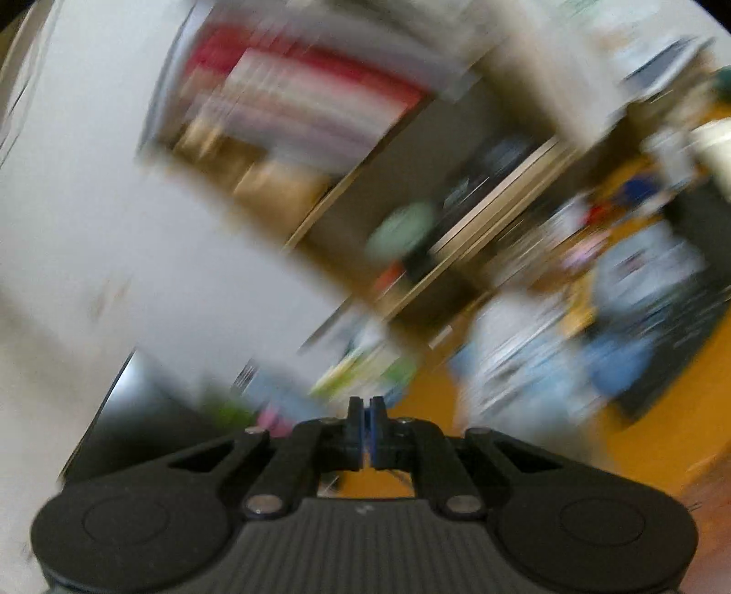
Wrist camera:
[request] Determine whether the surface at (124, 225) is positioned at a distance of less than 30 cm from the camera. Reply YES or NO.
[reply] NO.
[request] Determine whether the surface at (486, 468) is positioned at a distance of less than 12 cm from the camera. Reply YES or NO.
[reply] YES.
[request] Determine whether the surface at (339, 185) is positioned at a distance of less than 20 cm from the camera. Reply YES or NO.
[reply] NO.
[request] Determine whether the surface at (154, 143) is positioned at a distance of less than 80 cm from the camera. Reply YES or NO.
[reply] YES.
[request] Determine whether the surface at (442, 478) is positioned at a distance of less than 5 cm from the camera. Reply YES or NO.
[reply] NO.
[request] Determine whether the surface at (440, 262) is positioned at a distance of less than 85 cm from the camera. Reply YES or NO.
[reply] YES.
